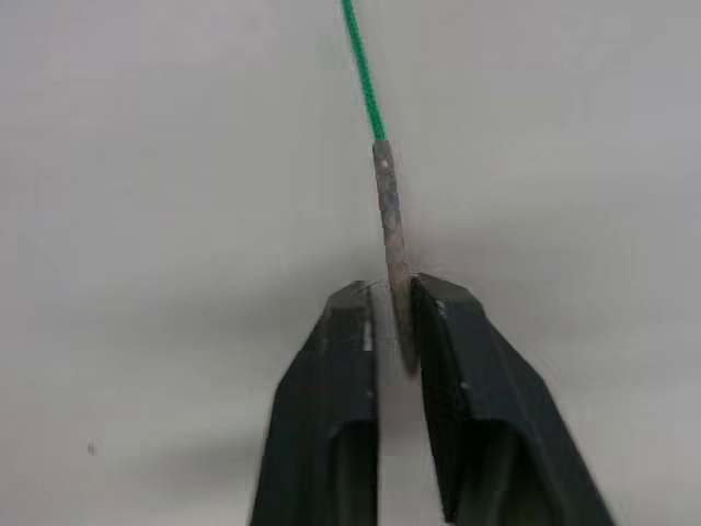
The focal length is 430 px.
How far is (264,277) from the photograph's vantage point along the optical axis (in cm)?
10.3

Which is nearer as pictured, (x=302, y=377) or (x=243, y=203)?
(x=302, y=377)

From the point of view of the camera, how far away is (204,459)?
0.105 metres

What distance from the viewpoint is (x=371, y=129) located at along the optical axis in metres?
0.100

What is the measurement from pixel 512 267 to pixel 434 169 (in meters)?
0.029

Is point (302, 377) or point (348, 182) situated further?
point (348, 182)

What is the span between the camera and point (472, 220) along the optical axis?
0.100m

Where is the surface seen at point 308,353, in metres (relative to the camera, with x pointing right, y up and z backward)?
(-0.007, -0.015, -0.071)

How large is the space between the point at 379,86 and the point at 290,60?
0.074 ft

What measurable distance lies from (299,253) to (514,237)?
0.166 feet

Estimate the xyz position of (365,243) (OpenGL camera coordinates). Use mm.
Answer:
(3, 4, -101)

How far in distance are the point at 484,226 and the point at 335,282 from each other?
0.122 ft

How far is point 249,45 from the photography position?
10.3cm

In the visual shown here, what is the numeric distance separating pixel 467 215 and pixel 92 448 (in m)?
0.109

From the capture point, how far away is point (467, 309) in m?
0.074

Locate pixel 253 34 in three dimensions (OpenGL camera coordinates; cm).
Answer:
(-2.4, 5.5, -10.3)

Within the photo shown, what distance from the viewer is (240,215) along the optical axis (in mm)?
103

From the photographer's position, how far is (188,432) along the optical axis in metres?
0.104

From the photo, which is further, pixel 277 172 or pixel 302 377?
pixel 277 172

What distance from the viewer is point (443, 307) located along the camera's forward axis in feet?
0.245
